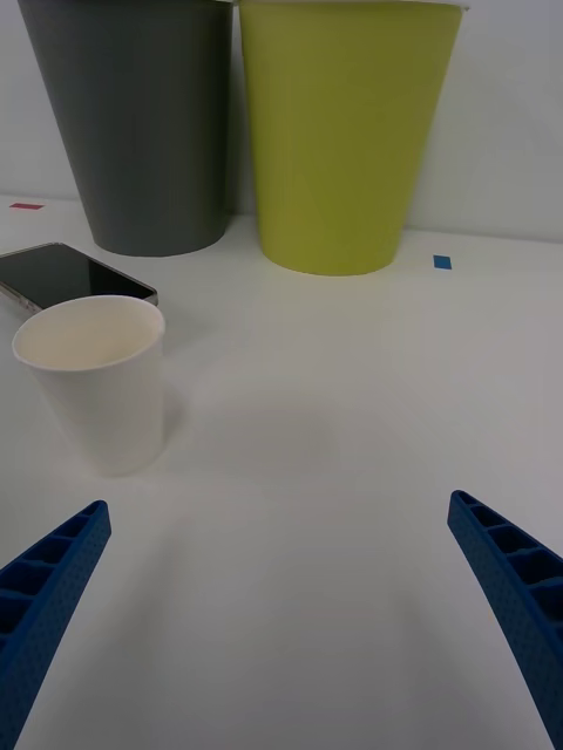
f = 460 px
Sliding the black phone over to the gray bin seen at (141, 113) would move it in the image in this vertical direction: up.
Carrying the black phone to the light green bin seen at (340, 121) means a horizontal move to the right in the frame.
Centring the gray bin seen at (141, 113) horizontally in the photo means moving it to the right.
